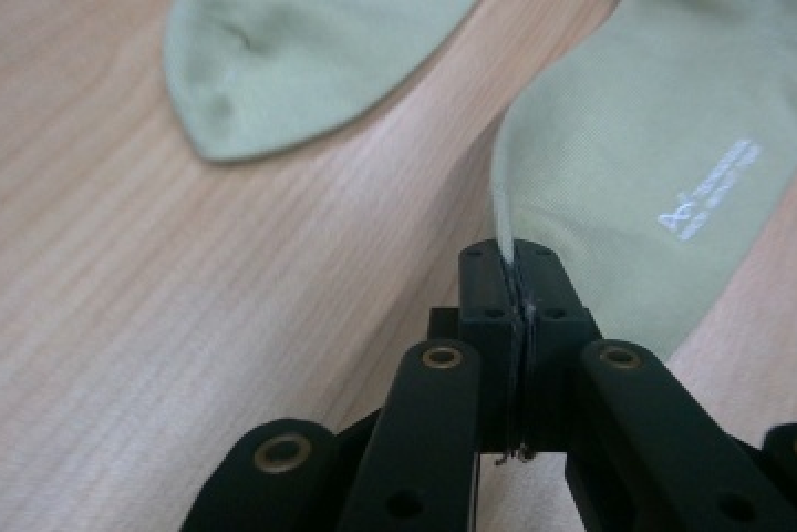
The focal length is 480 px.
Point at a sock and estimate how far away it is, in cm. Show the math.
Location: (658, 136)
Endpoints: (589, 39), (775, 200)
Apparent size = √((775 - 589)² + (200 - 39)²) = 246 px
Real size ≈ 7.6 cm
Distance = focal length · real size / apparent size = 480 · 7.6 / 246 = 14.8 cm
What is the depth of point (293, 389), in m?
0.116
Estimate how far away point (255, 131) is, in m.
0.138
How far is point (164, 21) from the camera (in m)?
0.148
